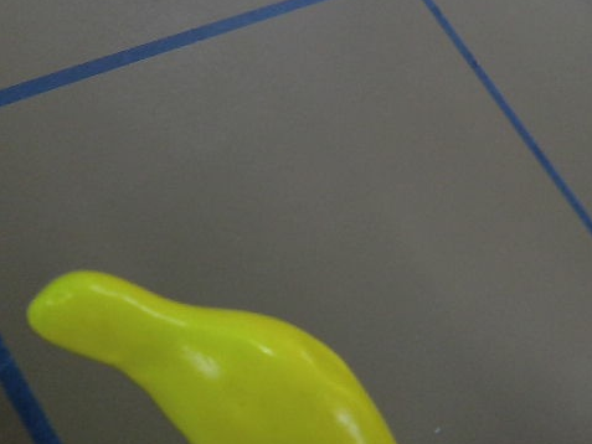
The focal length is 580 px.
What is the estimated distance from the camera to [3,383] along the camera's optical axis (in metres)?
0.282

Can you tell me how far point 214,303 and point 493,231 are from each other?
21.2 centimetres

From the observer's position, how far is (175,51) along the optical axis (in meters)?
0.373

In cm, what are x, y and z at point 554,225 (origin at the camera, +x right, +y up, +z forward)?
(19.7, -0.2, 43.9)

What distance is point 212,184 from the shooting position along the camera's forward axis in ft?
1.157

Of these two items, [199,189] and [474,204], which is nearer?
[199,189]

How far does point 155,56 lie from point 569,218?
329mm

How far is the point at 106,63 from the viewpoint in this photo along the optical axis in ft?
1.160

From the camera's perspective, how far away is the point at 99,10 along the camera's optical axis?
36.4 cm

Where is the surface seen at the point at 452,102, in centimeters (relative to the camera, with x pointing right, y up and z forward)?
(12.2, 9.3, 44.5)

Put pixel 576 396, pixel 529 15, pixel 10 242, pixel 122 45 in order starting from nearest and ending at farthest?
pixel 10 242 → pixel 122 45 → pixel 576 396 → pixel 529 15

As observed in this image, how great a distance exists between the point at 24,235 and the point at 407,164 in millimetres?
251

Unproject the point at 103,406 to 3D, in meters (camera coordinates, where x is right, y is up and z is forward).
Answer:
(-0.096, -0.092, 0.293)

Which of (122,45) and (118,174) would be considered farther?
(122,45)

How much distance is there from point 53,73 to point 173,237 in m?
0.122

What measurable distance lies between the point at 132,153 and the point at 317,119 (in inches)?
5.03

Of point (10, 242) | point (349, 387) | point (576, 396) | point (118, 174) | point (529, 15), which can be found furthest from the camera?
point (529, 15)

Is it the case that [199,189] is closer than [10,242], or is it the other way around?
[10,242]

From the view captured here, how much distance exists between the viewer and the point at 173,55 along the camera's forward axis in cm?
37.2

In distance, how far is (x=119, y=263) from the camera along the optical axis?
31.8 cm

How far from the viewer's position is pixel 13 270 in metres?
0.298

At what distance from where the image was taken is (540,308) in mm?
408

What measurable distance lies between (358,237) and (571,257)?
0.177m
